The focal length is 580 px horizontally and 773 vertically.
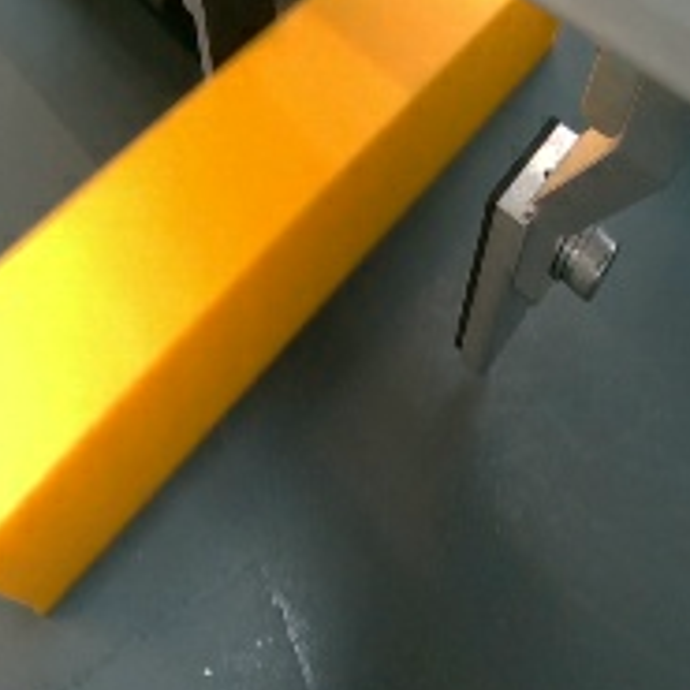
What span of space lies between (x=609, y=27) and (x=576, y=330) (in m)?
0.111

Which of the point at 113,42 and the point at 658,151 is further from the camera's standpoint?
the point at 113,42

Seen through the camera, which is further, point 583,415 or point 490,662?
point 583,415

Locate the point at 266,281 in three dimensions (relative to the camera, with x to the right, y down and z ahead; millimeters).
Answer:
(-17, -10, 126)

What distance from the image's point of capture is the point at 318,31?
0.470ft

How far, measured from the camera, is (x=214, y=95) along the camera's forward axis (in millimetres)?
134

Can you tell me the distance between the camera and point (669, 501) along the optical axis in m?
0.143

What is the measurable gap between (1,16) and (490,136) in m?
0.169

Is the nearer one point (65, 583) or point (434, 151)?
point (65, 583)

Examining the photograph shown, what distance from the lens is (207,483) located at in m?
0.140

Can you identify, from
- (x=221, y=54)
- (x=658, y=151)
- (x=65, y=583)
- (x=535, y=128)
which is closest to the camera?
(x=658, y=151)

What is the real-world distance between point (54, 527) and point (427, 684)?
0.080m

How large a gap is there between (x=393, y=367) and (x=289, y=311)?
3.0 cm

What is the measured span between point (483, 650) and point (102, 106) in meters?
0.160

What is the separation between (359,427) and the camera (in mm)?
146

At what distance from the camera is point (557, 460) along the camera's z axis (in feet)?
0.476

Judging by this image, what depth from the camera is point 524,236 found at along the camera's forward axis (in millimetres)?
101

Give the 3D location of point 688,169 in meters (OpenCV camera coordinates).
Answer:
(0.105, -0.040, 0.180)

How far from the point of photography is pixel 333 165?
0.421ft

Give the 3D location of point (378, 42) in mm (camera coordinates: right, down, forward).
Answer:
(8, -56, 142)

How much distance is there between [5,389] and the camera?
0.347 ft

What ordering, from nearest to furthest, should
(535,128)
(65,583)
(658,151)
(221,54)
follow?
(658,151), (65,583), (221,54), (535,128)

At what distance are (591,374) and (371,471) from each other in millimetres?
61
